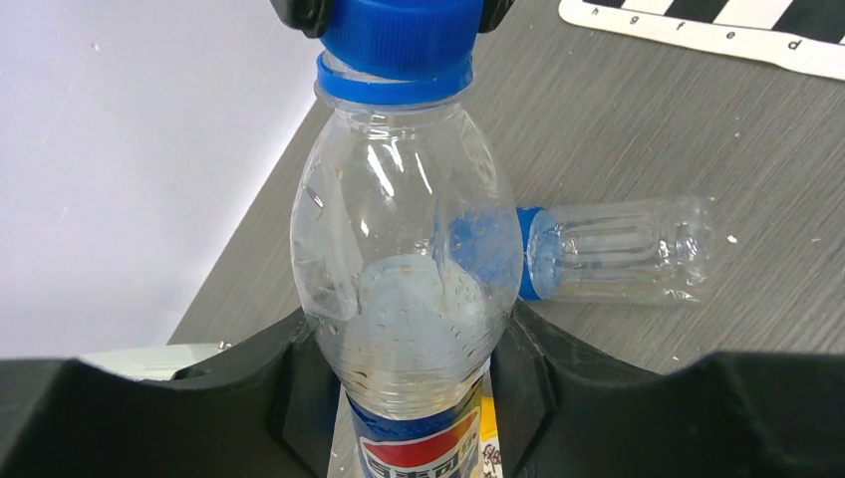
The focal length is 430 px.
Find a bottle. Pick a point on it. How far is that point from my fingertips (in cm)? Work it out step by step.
Where the fingertips would meet: at (413, 293), depth ≈ 14.9 cm
Bottle: at (409, 286), depth ≈ 8.7 cm
Ahead = object depth − fingertip depth = 8.7 − 14.9 = -6.2 cm
Right of the fingertips ≈ 0.0 cm
Down from the fingertips ≈ -0.9 cm
Total distance = √(ahead² + right² + down²) = √((-6.2)² + 0.0² + (-0.9)²) = 6.3 cm
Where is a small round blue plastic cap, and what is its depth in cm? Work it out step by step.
Location: (400, 39)
Opposite edges: (322, 39), (474, 39)
Span in pixels = 474 − 322 = 152 px
Actual span ≈ 2.6 cm
Depth = focal length × actual span / span in pixels = 430 × 2.6 / 152 = 7.4 cm
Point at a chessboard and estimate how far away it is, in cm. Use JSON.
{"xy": [781, 32], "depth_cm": 27.5}
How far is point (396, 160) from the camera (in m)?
0.081
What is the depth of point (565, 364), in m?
0.076
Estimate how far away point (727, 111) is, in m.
0.283
